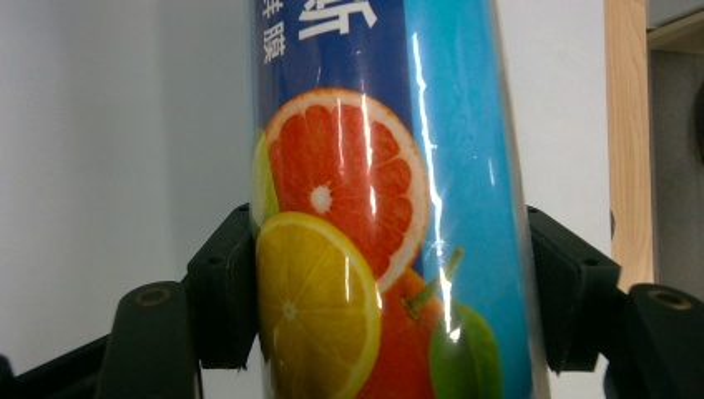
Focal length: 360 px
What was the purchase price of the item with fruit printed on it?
The purchase price of the item cannot be determined from this photo.
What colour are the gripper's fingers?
The gripper's fingers are black.
between the roll located at (374, 208) and the spot at pixel (130, 25) which is further from camera
spot at pixel (130, 25)
The spot at pixel (226, 132) is how far from the camera? I need it in inches.
8.6
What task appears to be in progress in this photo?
Gripping a packaged item
